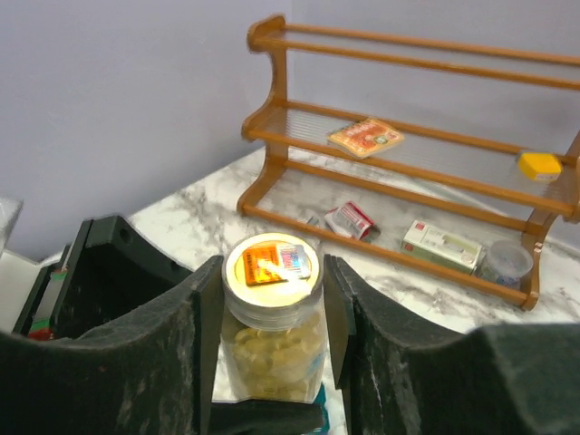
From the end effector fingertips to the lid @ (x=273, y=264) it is 1.0 cm.
